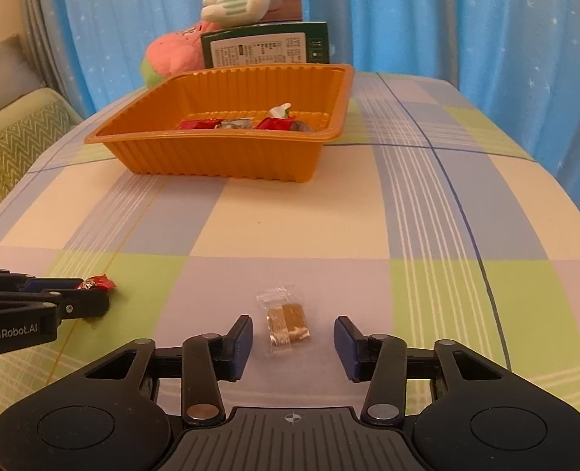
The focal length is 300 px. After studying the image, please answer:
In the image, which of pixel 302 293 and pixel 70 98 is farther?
pixel 70 98

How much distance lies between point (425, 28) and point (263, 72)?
1.605 ft

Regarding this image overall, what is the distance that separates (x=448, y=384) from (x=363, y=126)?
1.169 feet

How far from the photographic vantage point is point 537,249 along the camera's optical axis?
0.650 feet

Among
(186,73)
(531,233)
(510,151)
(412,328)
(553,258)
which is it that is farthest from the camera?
(186,73)

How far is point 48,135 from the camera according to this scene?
0.91 metres

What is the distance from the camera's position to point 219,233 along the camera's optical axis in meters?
0.24

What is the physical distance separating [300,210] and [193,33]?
1.670 ft

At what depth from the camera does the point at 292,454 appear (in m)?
0.04

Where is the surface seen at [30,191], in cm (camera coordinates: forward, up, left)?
(34.3, 7.3, 39.6)

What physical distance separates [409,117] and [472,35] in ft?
1.41

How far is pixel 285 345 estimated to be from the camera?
160mm

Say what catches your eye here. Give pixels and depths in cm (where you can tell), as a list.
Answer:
- brown snack (285,322): 16.4 cm
- green sofa (1,128)

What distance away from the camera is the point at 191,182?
0.30 meters

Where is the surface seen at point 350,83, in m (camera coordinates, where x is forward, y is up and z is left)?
(0.299, 0.164, -0.064)

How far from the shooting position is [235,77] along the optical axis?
1.265ft

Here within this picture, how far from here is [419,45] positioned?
0.61 m

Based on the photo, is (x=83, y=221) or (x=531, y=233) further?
(x=83, y=221)
